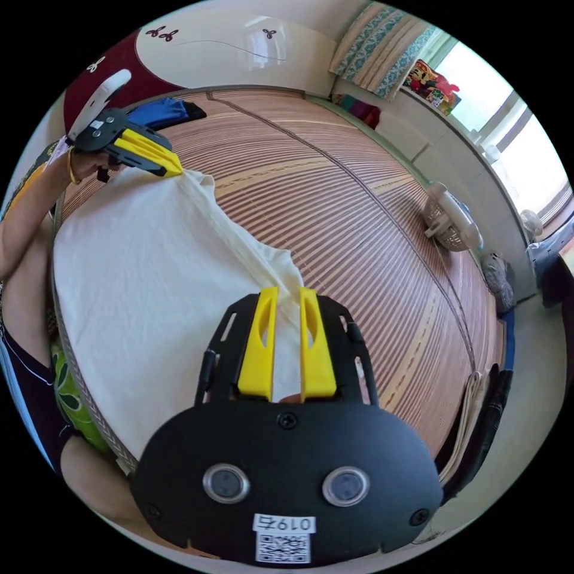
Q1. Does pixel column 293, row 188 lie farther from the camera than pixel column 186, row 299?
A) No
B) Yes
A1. B

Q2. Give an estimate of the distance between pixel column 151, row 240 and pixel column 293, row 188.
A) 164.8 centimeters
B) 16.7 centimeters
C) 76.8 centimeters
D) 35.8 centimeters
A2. D

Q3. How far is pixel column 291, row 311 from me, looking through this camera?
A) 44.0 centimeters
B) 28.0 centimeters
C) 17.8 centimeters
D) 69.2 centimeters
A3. B

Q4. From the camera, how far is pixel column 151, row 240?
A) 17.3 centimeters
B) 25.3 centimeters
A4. B

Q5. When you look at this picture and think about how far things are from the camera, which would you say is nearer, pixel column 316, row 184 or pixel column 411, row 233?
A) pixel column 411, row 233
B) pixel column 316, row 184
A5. B

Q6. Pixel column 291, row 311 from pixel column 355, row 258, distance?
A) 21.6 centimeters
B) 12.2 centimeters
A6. A

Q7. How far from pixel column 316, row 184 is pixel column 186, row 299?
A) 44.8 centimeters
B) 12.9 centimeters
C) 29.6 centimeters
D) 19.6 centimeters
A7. A

